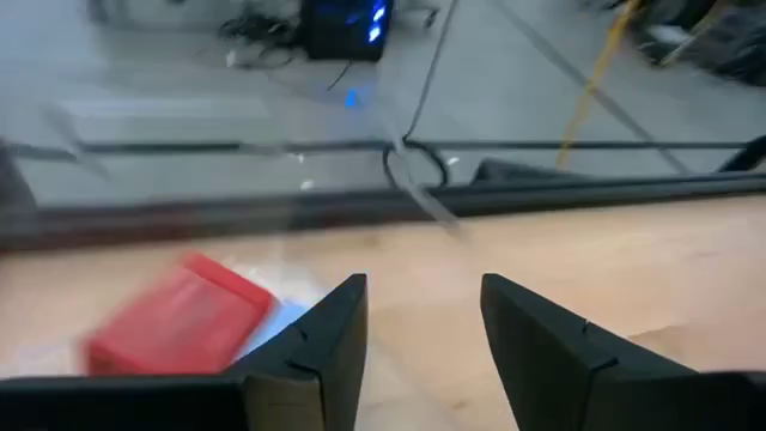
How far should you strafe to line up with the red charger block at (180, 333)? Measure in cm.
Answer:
8.6 centimetres to the left
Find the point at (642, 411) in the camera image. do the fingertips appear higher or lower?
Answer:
higher
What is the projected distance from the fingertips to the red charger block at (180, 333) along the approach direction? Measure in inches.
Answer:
0.9 inches
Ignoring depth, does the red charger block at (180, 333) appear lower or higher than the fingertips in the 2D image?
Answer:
lower
